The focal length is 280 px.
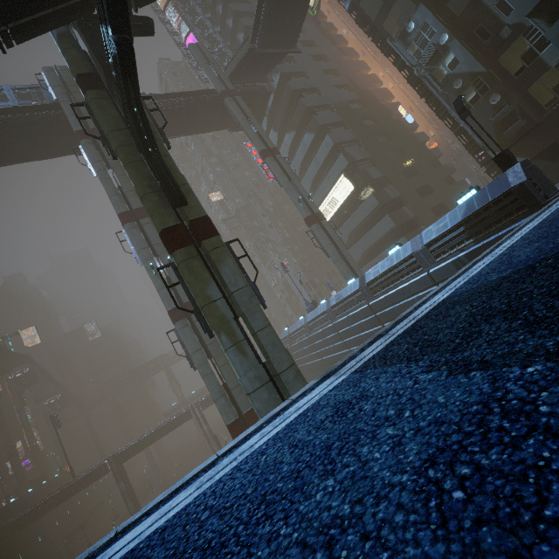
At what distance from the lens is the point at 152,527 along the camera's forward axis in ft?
8.59

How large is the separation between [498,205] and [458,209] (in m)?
2.02

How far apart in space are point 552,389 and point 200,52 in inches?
1705

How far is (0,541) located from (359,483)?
57517 mm

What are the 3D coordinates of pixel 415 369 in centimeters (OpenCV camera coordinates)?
(121, 80, 248)

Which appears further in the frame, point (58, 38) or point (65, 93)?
point (65, 93)

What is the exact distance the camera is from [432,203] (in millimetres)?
34250

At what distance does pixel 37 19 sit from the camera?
12.2 meters

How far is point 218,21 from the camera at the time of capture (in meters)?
40.3

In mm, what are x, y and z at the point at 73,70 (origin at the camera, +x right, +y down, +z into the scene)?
(-9648, -9812, 13109)

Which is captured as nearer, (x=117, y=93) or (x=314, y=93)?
(x=117, y=93)

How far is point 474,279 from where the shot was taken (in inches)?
187

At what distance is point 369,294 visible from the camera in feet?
71.6

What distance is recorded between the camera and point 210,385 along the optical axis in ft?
63.7

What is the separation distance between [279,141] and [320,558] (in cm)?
4540

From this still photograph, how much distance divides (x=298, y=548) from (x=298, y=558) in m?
0.05

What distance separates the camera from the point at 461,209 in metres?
14.5

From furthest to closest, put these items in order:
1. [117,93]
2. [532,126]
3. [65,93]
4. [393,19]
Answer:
[65,93], [393,19], [532,126], [117,93]

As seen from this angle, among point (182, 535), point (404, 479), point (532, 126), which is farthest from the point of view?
point (532, 126)

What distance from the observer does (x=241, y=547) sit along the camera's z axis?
1.53 meters

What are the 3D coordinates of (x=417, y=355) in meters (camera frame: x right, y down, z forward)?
(1.38, 0.76, 2.79)

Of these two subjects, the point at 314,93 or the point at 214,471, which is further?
the point at 314,93

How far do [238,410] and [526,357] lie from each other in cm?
1996
